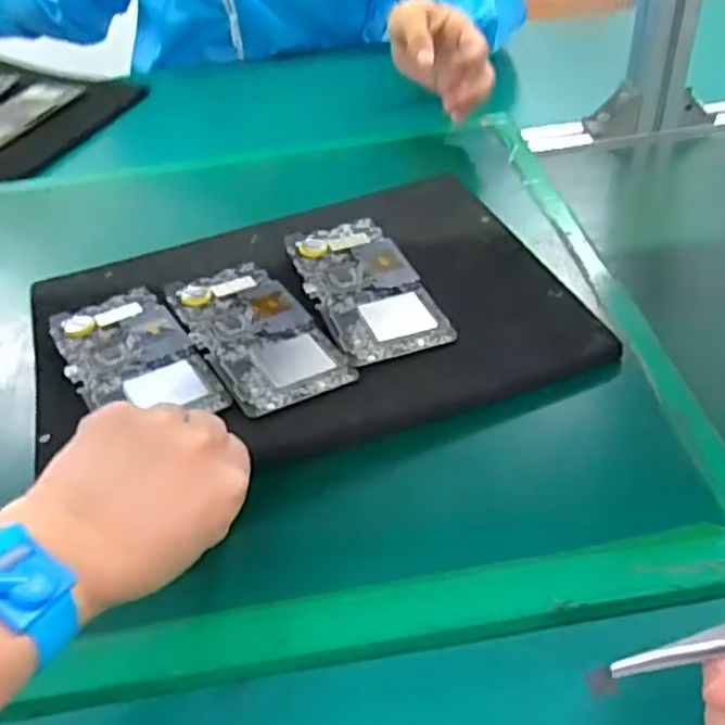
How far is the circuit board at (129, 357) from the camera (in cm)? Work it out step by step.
Endpoints: (50, 317), (231, 404)
True size ≈ 12.6 cm
Apparent size = √((231 - 50)² + (404 - 317)²) = 201 px
Focal length ≈ 760 px
Depth = focal length · true size / apparent size = 760 · 12.6 / 201 = 47.6 cm
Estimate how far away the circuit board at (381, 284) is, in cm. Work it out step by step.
Endpoints: (285, 238), (456, 339)
True size ≈ 13.8 cm
Apparent size = √((456 - 285)² + (339 - 238)²) = 199 px
Depth = focal length · true size / apparent size = 760 · 13.8 / 199 = 52.7 cm
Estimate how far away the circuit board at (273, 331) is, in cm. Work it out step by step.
Endpoints: (165, 288), (357, 379)
True size ≈ 13.9 cm
Apparent size = √((357 - 165)² + (379 - 288)²) = 212 px
Depth = focal length · true size / apparent size = 760 · 13.9 / 212 = 49.8 cm
